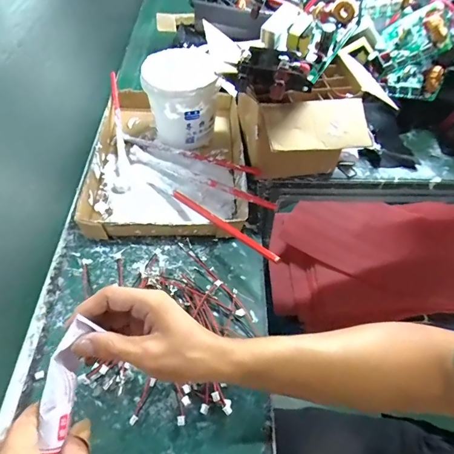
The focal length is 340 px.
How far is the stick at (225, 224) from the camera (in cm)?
45.2
